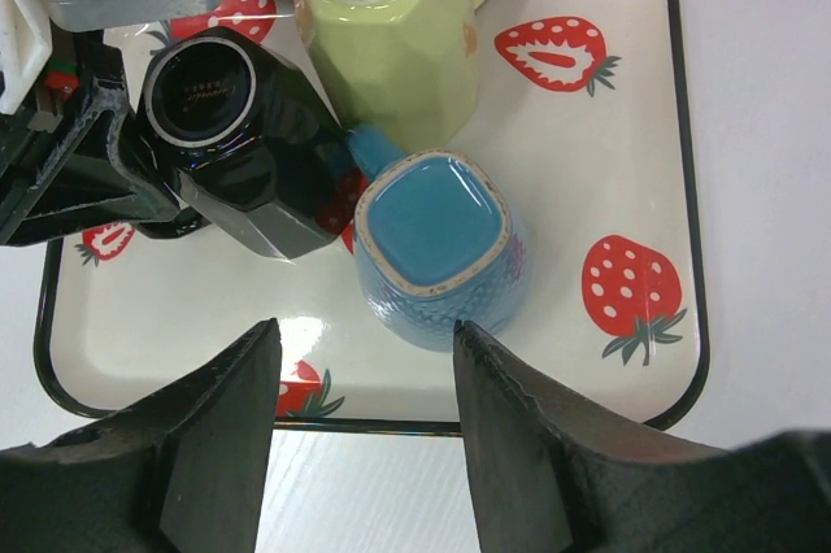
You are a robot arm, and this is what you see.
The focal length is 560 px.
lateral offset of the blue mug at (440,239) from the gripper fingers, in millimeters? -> Right 26 mm
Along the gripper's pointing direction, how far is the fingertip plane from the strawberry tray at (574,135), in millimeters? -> 162 mm
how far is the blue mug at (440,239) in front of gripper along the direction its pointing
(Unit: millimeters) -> 50 mm
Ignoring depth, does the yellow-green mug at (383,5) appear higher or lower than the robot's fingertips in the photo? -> Higher
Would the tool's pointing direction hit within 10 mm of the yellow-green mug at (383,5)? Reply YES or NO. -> NO
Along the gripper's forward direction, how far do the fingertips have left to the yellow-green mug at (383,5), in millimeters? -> 127 mm
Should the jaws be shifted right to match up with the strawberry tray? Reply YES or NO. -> YES
